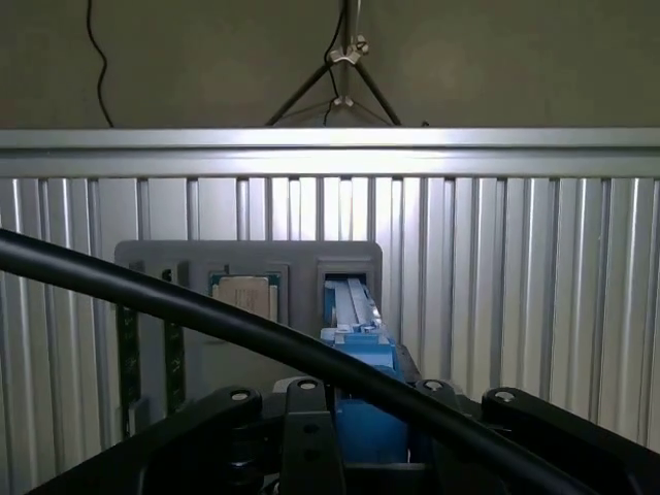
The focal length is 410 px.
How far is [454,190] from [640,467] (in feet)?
0.849

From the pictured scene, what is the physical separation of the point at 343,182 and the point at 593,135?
195 mm

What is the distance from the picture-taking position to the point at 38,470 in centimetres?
33.5

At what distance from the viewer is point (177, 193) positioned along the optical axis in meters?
0.315

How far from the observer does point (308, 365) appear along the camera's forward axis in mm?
81

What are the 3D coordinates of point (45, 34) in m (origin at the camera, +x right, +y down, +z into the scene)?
(-0.797, -0.611, 1.128)

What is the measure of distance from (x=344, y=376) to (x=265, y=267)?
226 mm

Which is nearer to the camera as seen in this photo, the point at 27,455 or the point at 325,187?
the point at 325,187

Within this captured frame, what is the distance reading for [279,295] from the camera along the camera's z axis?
301 millimetres

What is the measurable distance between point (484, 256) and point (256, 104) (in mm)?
958

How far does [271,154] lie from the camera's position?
31.4cm

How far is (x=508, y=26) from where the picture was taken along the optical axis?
3.710 ft

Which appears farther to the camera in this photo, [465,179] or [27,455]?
[27,455]

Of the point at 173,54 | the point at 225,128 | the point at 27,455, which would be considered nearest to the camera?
the point at 225,128

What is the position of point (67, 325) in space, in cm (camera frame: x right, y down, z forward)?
(-21.3, 6.0, 32.7)

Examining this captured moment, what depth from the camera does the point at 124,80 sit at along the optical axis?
3.691 feet

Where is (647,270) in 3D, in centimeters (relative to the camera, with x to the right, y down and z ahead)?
(25.1, 1.5, 31.7)

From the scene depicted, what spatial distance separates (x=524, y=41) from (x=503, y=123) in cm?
23.6

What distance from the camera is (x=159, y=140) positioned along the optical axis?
0.311 m

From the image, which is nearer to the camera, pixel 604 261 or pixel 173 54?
pixel 604 261

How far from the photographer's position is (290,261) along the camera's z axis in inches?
12.16

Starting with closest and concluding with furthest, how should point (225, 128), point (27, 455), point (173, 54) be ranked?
point (225, 128) → point (27, 455) → point (173, 54)

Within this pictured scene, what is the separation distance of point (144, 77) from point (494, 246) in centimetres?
114.1
